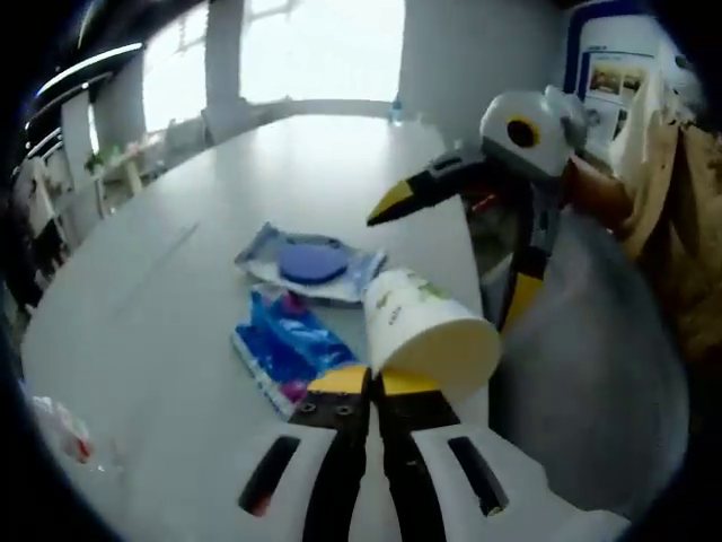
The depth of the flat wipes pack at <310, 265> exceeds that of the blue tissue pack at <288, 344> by 11.9cm.
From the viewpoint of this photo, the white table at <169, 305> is 26.3cm away.
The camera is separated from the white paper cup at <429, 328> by 9.2cm.
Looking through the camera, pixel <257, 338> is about 24.1cm away.
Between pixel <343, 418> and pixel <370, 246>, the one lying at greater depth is pixel <370, 246>.
